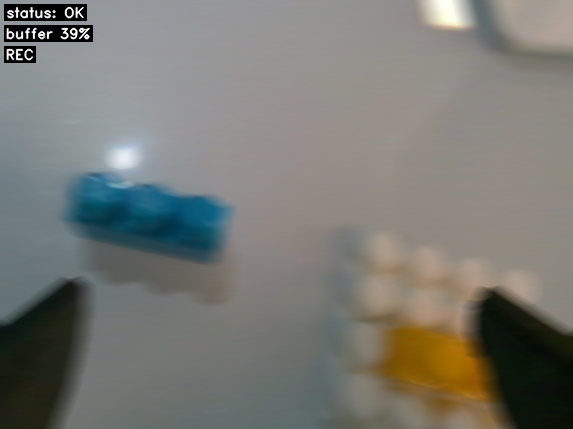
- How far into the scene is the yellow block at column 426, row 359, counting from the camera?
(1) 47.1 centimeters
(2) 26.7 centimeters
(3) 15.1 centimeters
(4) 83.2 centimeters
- 2
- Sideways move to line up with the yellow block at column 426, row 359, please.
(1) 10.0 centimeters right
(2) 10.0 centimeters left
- 1
